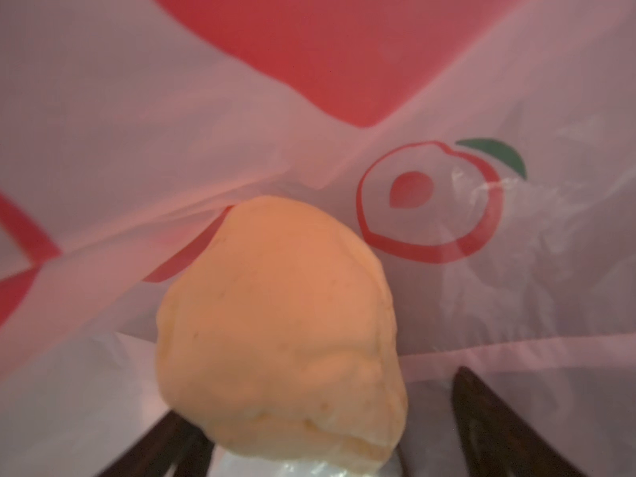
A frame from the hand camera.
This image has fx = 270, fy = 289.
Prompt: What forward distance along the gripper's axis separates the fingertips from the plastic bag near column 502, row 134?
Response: 4.7 cm.

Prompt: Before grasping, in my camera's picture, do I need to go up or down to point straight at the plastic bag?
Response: Up.

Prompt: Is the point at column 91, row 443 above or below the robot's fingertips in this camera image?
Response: Below.

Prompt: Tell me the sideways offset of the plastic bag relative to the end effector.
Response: Right: 6.7 cm.

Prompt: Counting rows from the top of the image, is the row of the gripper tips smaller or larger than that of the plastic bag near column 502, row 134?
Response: Larger.

